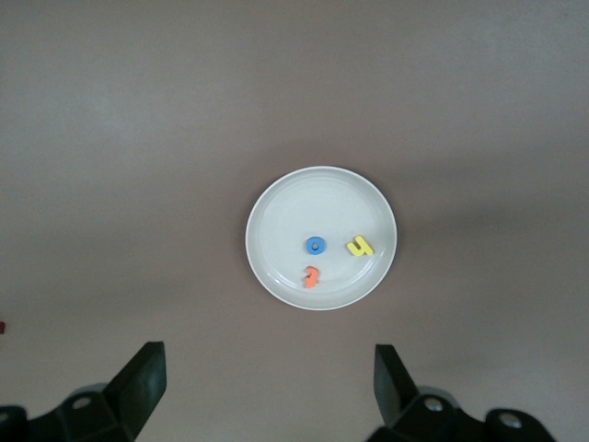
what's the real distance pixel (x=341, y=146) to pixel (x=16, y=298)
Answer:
~520 mm
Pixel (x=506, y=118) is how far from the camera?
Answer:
~449 mm
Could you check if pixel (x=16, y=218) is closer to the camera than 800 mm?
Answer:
yes
